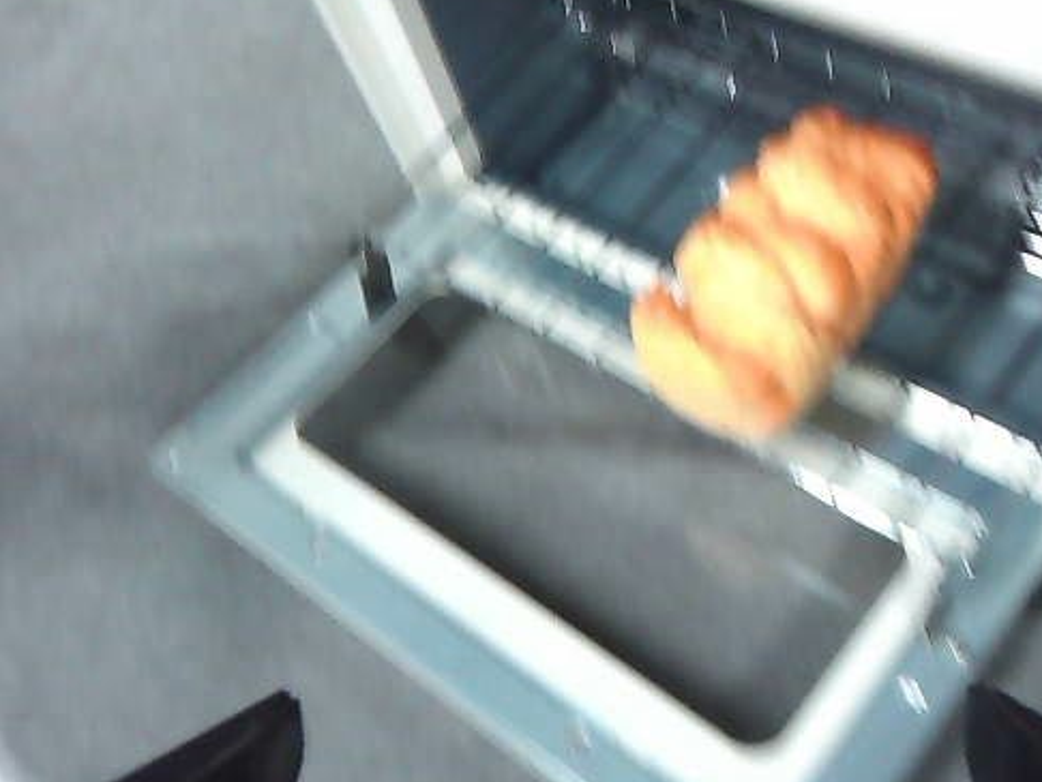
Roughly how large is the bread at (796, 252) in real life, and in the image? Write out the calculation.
Real size ≈ 11.1 cm
Edge pixels: (682, 412), (887, 126)
Apparent size = √((887 - 682)² + (412 - 126)²) = 352 px
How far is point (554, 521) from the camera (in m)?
0.384
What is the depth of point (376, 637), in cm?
34.2
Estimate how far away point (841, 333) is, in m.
0.273
